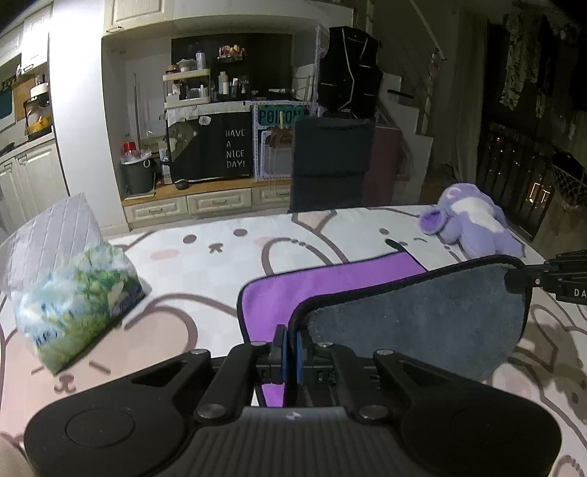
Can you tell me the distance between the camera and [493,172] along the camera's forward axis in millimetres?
2219

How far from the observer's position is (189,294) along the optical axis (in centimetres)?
34.4

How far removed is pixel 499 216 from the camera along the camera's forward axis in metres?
0.481

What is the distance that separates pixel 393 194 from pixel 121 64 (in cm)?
258.7

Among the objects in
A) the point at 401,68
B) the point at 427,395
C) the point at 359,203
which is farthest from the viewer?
the point at 401,68

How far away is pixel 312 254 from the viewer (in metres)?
0.422

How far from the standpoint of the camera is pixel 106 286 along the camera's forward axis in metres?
0.264

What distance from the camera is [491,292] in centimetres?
19.9

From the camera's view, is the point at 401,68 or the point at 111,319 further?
the point at 401,68

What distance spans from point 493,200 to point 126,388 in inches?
127.96

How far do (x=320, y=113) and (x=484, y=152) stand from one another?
1973mm

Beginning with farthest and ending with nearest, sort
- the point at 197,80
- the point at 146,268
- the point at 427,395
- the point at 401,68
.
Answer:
1. the point at 401,68
2. the point at 197,80
3. the point at 146,268
4. the point at 427,395

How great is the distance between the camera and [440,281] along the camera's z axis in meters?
0.199

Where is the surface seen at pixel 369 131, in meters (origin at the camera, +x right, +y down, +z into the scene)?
(0.342, -0.605, 1.074)

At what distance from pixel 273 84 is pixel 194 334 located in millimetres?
2215

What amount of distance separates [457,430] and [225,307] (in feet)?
1.012

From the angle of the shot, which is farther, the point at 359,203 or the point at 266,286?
the point at 359,203

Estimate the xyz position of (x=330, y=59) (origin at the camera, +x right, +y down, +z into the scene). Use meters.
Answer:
(0.255, -1.395, 1.436)

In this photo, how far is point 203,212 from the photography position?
195.8cm

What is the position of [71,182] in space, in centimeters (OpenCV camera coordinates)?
(-161.3, -62.3, 144.4)

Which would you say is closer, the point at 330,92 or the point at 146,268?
the point at 146,268

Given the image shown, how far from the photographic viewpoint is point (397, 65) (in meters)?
1.583

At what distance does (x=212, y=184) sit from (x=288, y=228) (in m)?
1.654
